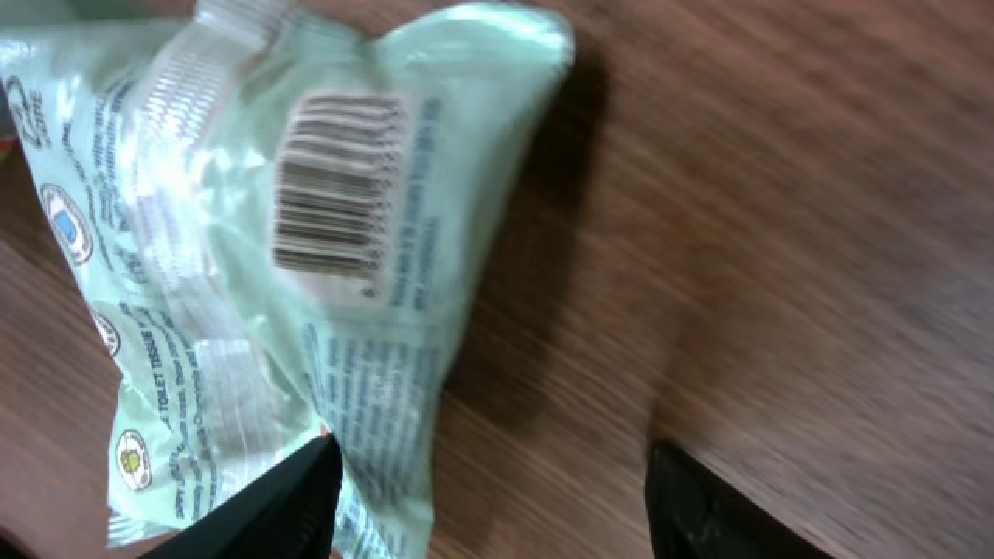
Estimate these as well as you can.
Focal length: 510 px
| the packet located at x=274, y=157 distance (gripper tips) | 65 mm |
